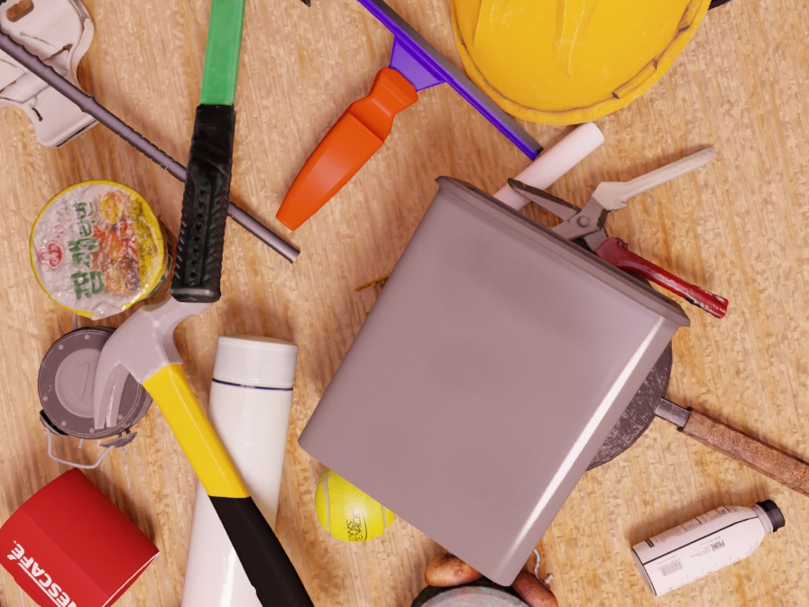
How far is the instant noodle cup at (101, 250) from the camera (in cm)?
64.7
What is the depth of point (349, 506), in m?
0.617
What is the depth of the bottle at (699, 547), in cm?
64.5
